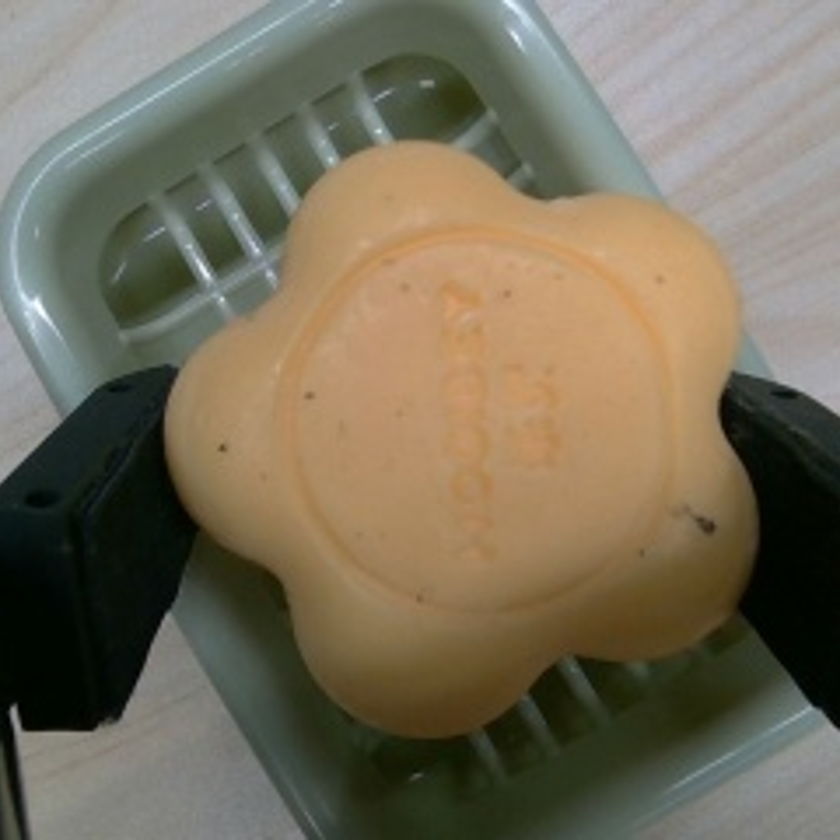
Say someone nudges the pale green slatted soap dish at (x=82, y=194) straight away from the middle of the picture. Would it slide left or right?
Left

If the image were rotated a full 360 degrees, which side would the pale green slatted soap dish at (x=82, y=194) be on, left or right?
Left

